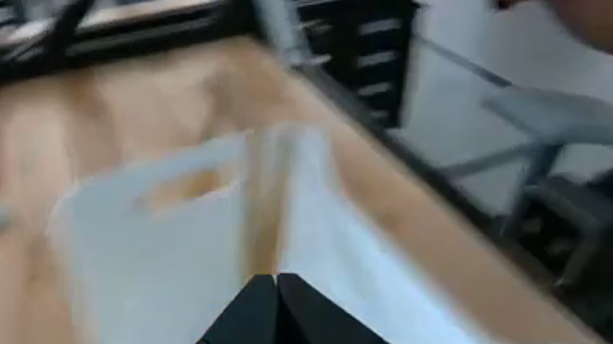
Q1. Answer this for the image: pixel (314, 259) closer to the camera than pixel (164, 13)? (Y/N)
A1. Y

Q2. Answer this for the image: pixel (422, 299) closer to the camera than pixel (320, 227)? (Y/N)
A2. Y

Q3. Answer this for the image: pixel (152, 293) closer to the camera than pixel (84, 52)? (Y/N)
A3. Y

